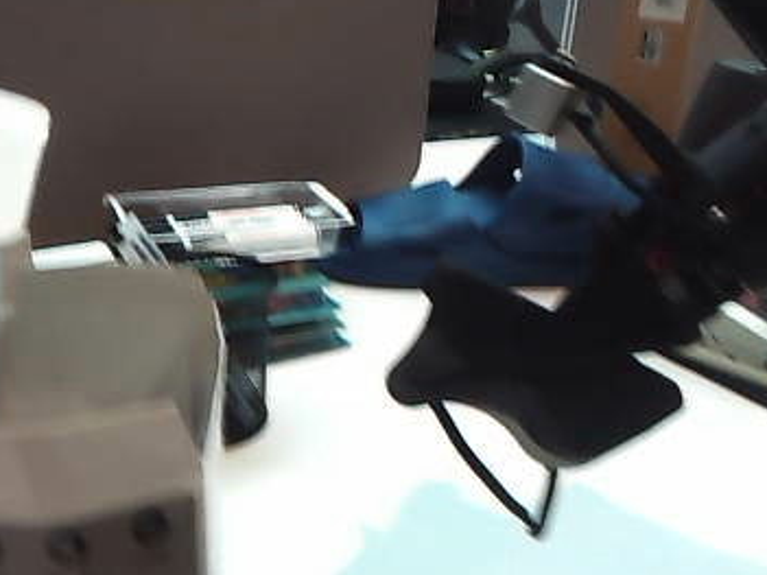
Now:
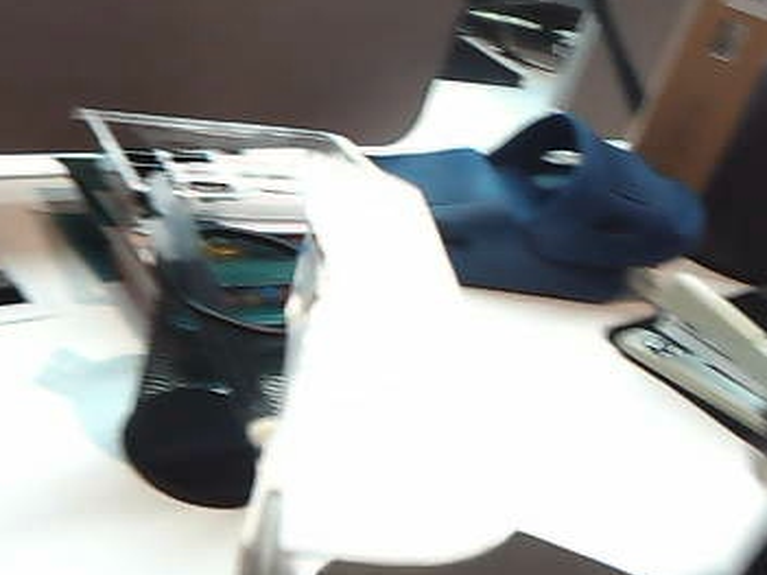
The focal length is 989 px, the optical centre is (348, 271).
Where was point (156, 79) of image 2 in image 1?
[173, 168]
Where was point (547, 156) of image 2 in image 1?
[513, 174]
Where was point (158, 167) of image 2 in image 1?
[167, 227]
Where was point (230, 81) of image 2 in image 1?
[236, 161]
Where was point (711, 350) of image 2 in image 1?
hidden
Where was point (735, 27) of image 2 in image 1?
[654, 33]
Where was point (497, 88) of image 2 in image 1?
hidden
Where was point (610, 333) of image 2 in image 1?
hidden
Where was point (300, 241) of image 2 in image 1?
[279, 264]
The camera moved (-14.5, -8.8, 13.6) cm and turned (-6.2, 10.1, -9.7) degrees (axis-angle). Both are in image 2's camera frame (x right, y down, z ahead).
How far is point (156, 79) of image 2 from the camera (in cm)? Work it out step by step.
Match in image 1: (173, 168)
Lens distortion: small
With the camera's turn undone = (173, 168) rotated by (6.2, -10.1, 9.7) degrees = (12, 5)
Disparity in x = 12 - 156 = -144 px
Pixels from centre = 12 - 348 = -336 px
Depth = (focal length * move right - pixels from centre * move ahead) / disparity = (989 * (-14.5) - (-336) * 13.6) / (-144) = (-14340.5 - (-4569.6)) / (-144) = -9770.9 / (-144) = 67.9 cm
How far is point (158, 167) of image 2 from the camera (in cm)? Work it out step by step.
Match in image 1: (167, 227)
Lens distortion: small
With the camera's turn undone = (167, 227) rotated by (6.2, -10.1, 9.7) degrees = (-4, 67)
Disparity in x = -4 - 158 = -162 px
Pixels from centre = -4 - 348 = -352 px
Depth = (focal length * move right - pixels from centre * move ahead) / disparity = (989 * (-14.5) - (-352) * 13.6) / (-162) = (-14340.5 - (-4787.2)) / (-162) = -9553.3 / (-162) = 59.0 cm
